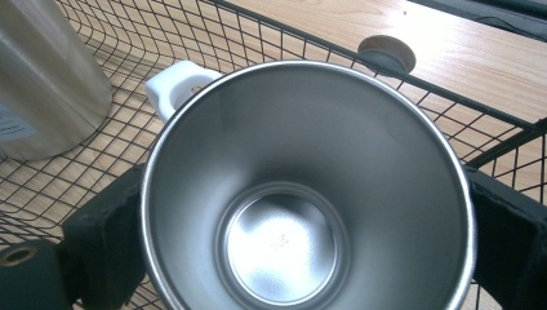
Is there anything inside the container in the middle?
No, it looks empty.

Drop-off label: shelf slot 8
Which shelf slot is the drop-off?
Slot 8.

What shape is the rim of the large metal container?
The rim is round.

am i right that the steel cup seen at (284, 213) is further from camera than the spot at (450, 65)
No

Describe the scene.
A shiny metal container is seen from above, with dark gripper fingers on either side of it. Behind it are a black wire mesh basket, a white object and another metal container at the left. A light wood surface is visible underneath and behind.

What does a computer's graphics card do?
It processes and produces the images shown on the screen.

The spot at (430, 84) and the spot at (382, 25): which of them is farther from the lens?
The spot at (382, 25)

